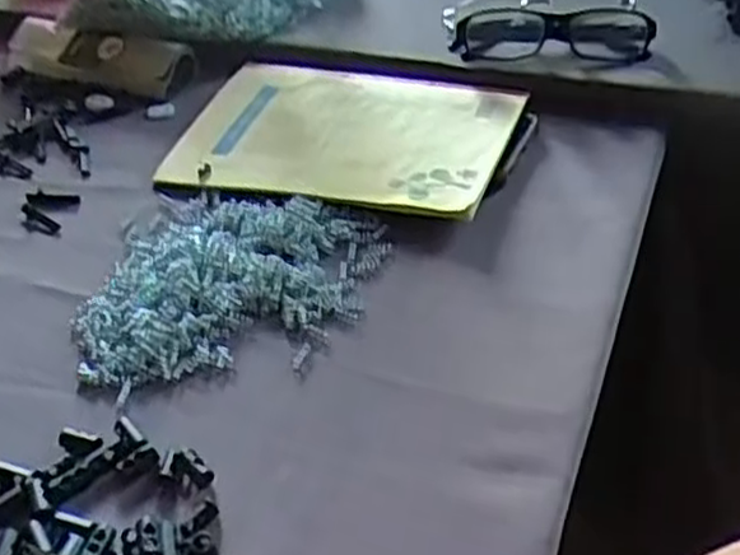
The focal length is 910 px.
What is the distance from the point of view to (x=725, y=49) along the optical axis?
625mm

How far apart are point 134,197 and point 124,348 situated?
0.15 m

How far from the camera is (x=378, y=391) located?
16.77 inches

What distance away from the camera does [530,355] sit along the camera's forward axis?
43.6 centimetres

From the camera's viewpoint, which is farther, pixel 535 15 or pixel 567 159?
pixel 535 15

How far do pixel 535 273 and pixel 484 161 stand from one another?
93mm

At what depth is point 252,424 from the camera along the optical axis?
0.41 meters

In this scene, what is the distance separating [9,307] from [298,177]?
18.0cm

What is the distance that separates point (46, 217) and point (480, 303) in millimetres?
275

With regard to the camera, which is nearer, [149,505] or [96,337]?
[149,505]

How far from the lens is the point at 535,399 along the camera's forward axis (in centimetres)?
41.3

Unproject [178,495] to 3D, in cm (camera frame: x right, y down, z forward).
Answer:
(-8.1, 9.3, 38.6)

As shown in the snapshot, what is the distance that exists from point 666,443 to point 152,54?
496 millimetres

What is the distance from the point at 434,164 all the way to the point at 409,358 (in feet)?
0.48

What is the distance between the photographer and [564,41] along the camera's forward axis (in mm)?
620

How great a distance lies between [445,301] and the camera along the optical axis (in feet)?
1.55

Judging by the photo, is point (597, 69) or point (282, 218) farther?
point (597, 69)

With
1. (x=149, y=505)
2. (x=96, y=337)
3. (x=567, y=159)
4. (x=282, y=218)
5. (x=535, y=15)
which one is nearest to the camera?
(x=149, y=505)

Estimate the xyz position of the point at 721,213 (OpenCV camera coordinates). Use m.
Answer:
(0.214, -0.039, 0.553)

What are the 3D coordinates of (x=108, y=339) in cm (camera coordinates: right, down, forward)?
(-13.1, 3.1, 45.8)

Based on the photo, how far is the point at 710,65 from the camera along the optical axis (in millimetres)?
614

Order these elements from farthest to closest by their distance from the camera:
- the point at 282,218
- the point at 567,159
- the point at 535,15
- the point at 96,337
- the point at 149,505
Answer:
the point at 535,15 > the point at 567,159 > the point at 282,218 > the point at 96,337 > the point at 149,505

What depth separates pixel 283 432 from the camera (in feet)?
1.33
